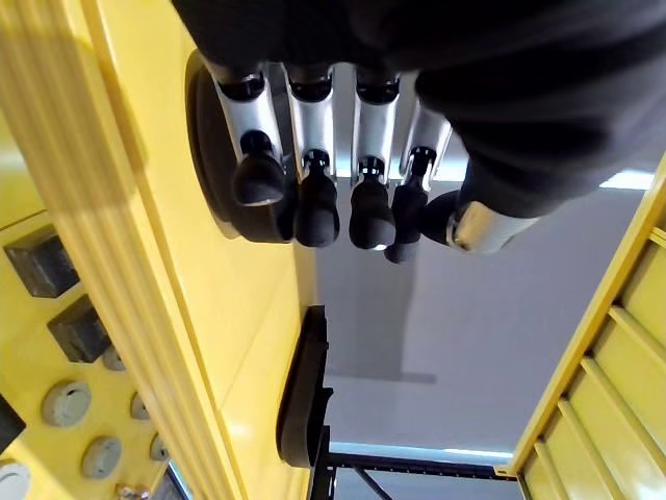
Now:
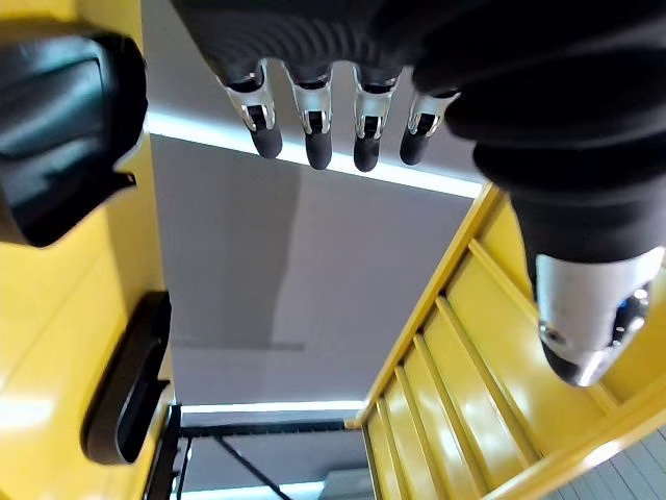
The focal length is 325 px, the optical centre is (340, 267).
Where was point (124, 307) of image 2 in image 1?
[298, 318]
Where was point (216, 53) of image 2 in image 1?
on the gripper
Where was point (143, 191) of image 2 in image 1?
hidden
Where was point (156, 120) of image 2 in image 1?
hidden
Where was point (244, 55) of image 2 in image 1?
on the gripper
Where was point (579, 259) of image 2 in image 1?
on the gripper
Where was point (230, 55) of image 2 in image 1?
on the gripper
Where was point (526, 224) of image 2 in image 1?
on the gripper
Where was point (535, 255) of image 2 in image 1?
on the gripper
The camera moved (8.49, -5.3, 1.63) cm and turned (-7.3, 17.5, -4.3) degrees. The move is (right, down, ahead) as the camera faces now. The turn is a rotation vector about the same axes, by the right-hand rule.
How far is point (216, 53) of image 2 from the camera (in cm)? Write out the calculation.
In image 1: it moves with the camera, so can't triangulate
Estimated depth ~ 6.2 cm
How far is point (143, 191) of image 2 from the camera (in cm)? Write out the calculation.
In image 1: hidden, so can't triangulate
Estimated depth ~ 48.1 cm
